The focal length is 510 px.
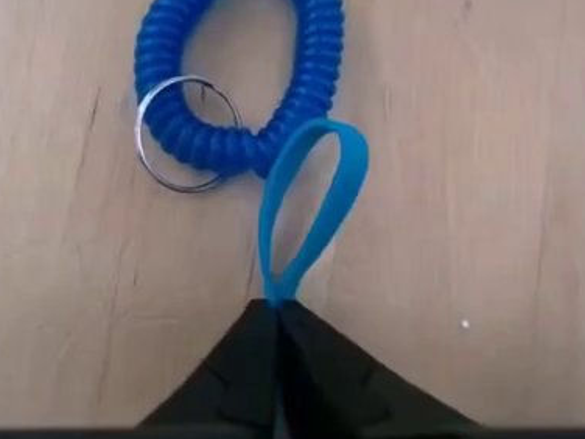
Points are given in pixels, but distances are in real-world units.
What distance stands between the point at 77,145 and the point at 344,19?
6.1 centimetres

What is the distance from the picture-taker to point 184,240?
0.10m

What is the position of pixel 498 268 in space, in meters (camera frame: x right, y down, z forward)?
(0.042, 0.010, 0.110)

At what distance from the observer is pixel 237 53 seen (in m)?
0.11

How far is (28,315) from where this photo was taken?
0.316 ft

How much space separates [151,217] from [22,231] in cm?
2.7

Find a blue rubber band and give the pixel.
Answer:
[310,210]

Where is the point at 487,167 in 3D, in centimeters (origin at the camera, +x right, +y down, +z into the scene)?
(4.0, -1.1, 11.1)

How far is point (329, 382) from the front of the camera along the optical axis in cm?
7.1

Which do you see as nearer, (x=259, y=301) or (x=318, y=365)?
(x=318, y=365)

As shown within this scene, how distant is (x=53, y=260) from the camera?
98 millimetres

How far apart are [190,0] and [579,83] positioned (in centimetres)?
8.4

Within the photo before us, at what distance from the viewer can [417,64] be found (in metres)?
0.11

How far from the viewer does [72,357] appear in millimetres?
97

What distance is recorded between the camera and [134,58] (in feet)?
0.34

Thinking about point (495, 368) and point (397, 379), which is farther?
point (495, 368)

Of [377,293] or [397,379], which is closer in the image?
[397,379]
